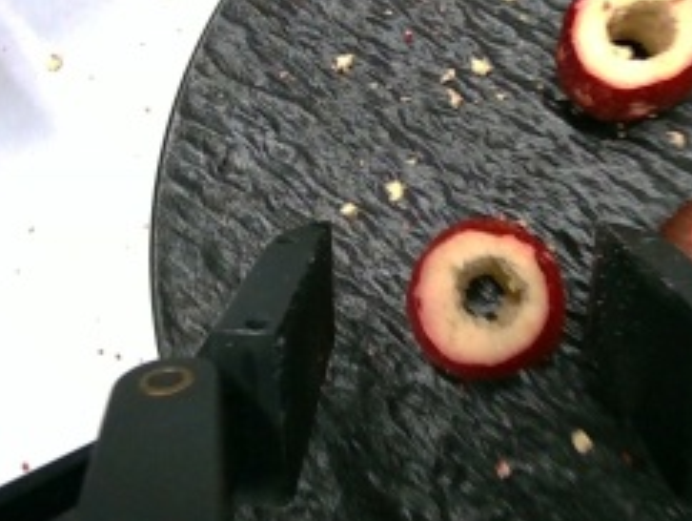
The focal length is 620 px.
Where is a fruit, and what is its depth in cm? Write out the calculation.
Position in the image: (484, 287)
Opposite edges: (484, 218), (484, 376)
Apparent span = 376 - 218 = 158 px
Actual span: about 2.9 cm
Distance = focal length * actual span / apparent span = 620 * 2.9 / 158 = 11.4 cm
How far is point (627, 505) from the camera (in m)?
0.118
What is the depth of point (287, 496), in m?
0.074
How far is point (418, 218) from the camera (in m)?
0.140
